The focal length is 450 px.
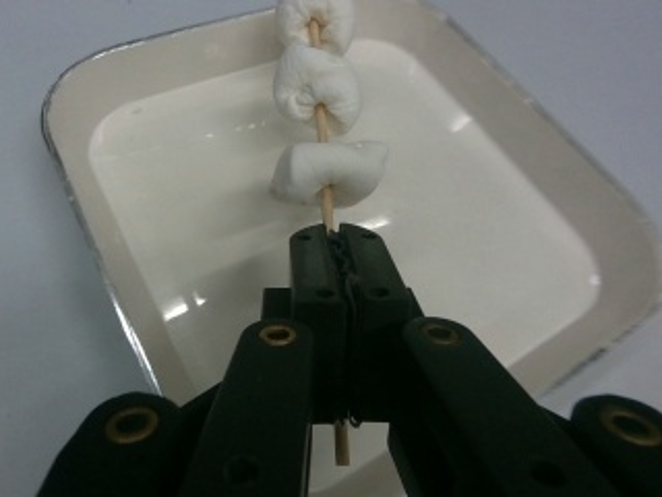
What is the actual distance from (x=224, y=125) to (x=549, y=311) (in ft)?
0.399

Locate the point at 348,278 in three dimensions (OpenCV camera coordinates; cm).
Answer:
(0.3, 0.6, 8.6)

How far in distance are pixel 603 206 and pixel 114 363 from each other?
0.510 feet

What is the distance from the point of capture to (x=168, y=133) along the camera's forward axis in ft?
0.484

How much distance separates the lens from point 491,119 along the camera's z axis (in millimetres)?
172

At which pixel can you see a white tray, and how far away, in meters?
[576, 206], 0.158 meters

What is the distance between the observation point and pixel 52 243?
0.123m

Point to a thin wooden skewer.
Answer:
(327, 212)

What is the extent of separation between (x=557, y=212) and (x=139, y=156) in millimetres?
143

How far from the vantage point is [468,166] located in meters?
0.167

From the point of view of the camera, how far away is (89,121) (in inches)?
5.44

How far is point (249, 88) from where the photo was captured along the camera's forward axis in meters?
0.164

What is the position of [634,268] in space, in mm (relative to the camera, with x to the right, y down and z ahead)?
(92, 6, 146)

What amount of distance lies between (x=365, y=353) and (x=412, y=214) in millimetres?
83

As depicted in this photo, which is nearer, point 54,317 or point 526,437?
point 526,437

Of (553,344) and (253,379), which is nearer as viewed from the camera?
(253,379)

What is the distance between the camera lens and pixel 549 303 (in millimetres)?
146

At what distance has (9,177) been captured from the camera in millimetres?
130
